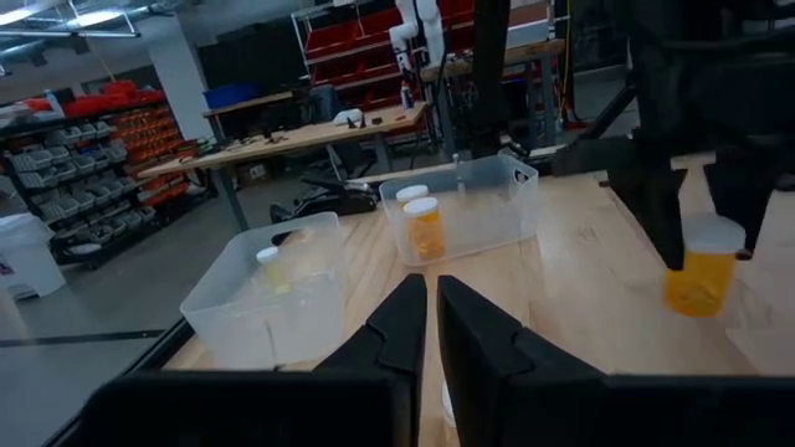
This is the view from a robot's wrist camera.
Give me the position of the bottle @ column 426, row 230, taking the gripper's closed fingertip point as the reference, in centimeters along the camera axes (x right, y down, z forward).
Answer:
(2.3, -1.5, 39.8)
